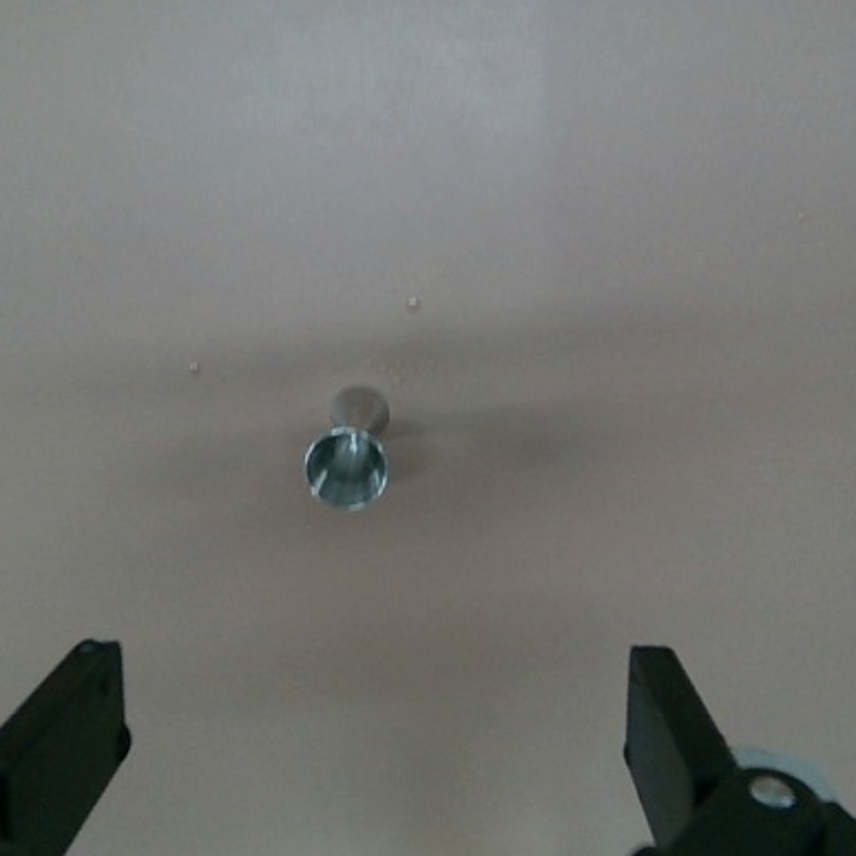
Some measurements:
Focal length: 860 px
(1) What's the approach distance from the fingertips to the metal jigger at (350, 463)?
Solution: Looks like 41.4 centimetres.
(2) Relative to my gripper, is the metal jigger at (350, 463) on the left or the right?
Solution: For the metal jigger at (350, 463), it's left.
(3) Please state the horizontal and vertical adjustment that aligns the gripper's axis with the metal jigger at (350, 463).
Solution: Move the gripper 4.7 centimetres to the left and 6.1 centimetres down.
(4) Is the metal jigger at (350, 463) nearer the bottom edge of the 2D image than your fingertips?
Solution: No.
